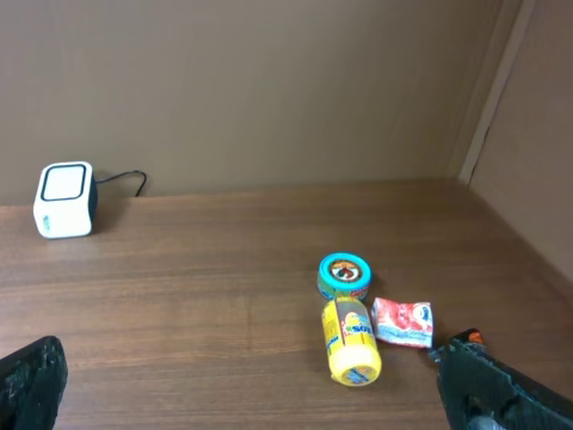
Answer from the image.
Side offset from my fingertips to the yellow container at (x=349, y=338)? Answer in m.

right: 0.107 metres

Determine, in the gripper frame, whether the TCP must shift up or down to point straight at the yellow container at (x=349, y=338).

down

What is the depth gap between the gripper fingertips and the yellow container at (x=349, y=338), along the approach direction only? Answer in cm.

26.3 centimetres

